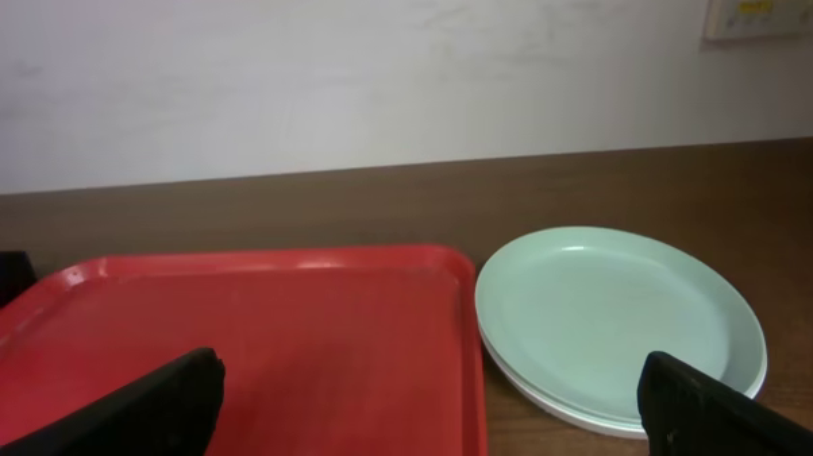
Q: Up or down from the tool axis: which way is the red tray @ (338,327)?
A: down
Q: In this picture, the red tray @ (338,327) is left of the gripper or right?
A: left
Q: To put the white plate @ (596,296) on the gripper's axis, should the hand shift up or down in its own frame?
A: down
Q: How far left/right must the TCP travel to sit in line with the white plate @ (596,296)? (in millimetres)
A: 129 millimetres right
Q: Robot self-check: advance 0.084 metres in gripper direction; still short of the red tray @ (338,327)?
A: yes
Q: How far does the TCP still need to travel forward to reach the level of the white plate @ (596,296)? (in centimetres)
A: 21.1 centimetres
